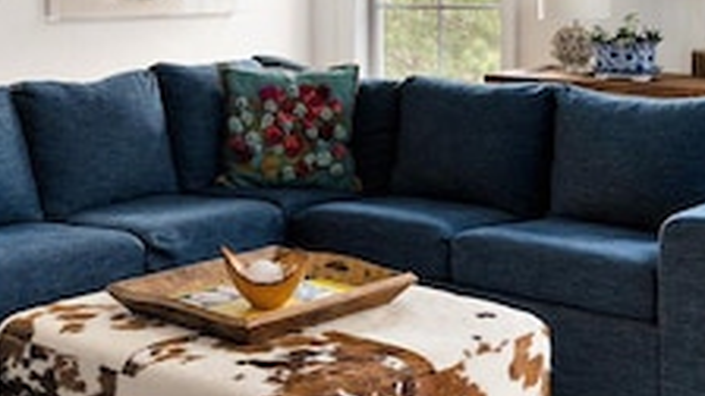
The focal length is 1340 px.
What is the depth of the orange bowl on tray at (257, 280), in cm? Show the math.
Edge pixels: (225, 272), (305, 272)
Physical size ~ 17.2 cm
Apparent size = 305 - 225 = 80 px
Distance = focal length * physical size / apparent size = 1340 * 17.2 / 80 = 288.1 cm
